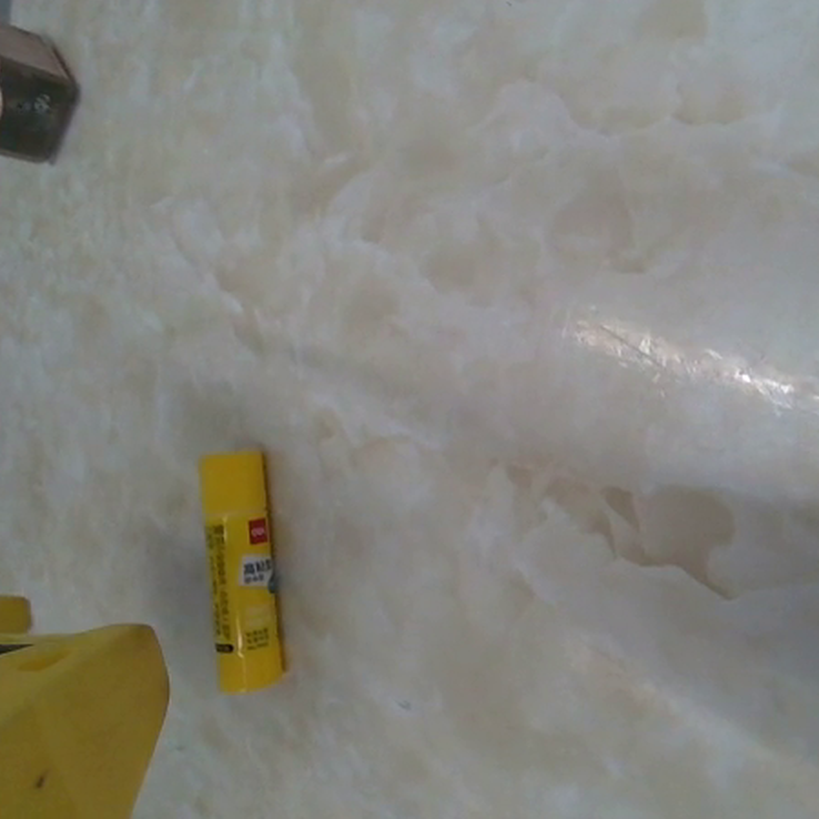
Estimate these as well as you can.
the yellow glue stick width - 2.4 centimeters.
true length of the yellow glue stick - 9.5 centimeters.
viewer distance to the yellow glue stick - 28.5 centimeters.
